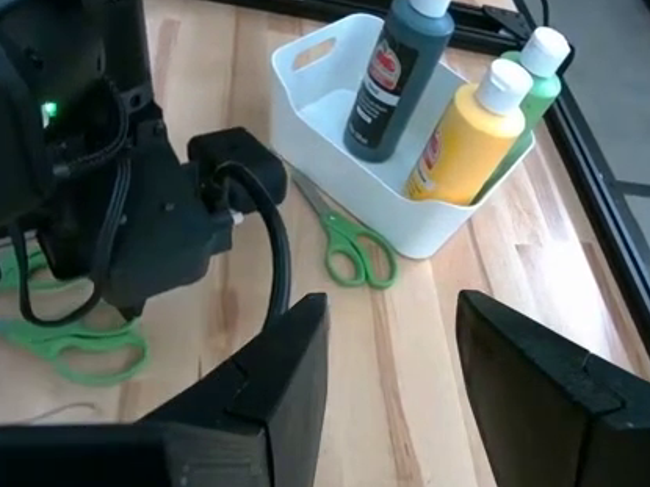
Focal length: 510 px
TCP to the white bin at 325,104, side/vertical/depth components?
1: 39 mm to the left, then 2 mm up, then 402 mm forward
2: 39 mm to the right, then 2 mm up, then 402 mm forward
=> 1: 39 mm to the left, then 2 mm up, then 402 mm forward
